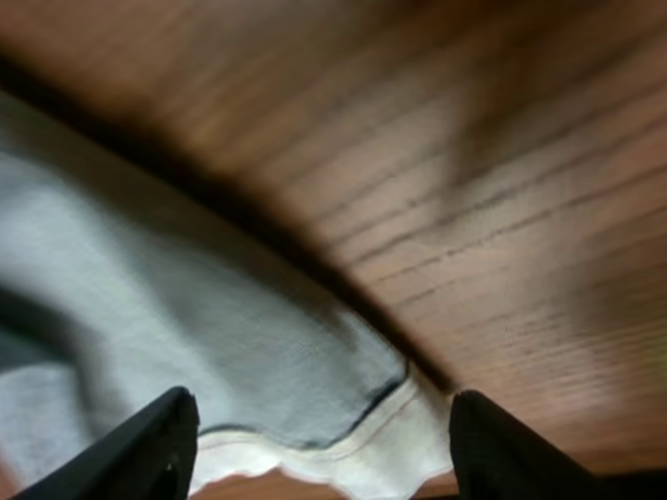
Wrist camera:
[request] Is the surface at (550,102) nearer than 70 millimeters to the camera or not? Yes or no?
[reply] No
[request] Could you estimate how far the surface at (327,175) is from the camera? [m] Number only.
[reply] 0.107
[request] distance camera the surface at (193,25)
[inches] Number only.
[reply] 3.5
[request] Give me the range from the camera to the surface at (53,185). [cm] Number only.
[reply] 10.7
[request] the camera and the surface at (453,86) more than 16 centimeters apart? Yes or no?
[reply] No
